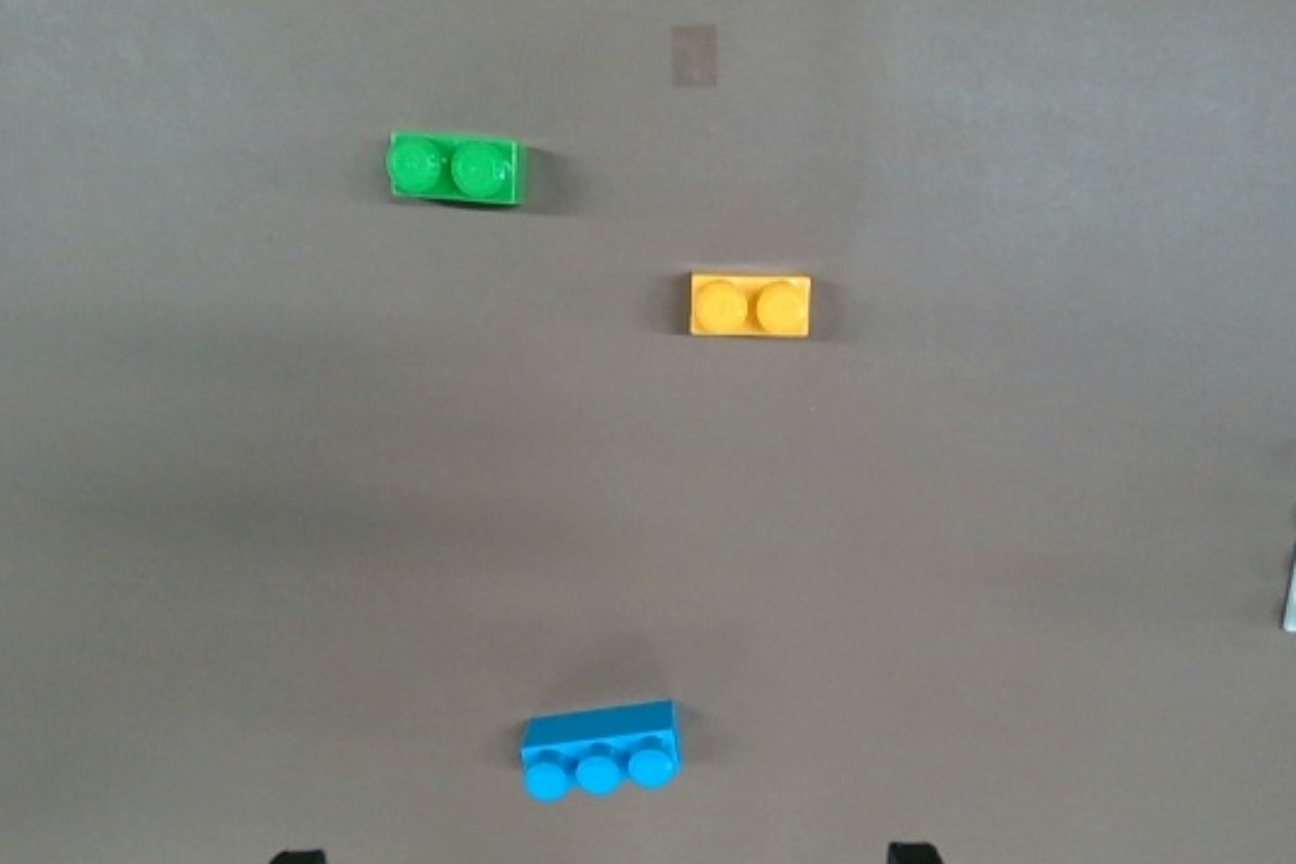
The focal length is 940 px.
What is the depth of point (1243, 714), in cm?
60.8
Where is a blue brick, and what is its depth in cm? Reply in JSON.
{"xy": [598, 751], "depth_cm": 57.6}
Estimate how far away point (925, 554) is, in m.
0.576
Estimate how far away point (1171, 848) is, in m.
0.639
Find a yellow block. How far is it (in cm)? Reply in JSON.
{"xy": [731, 304], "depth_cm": 48.6}
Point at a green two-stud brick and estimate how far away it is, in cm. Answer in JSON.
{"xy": [447, 168], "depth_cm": 46.9}
